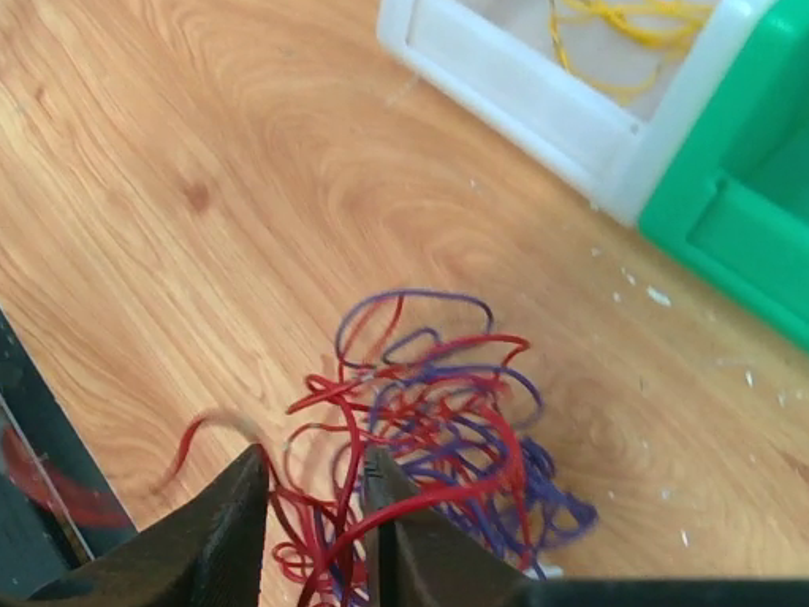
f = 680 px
the white bin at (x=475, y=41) offset left or right of the fingertips = 5 cm right
the white bin along-axis offset from the gripper tips = 15 cm
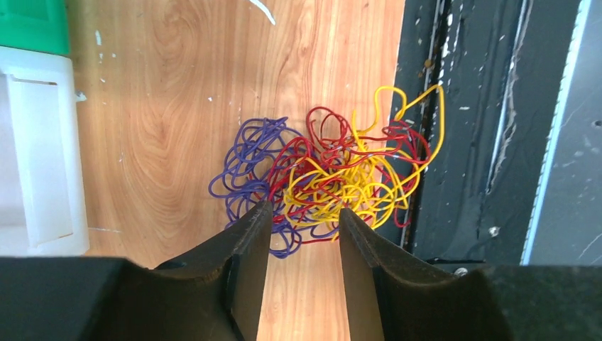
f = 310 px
the white bin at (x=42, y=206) offset left or right of the fingertips = 15 cm left
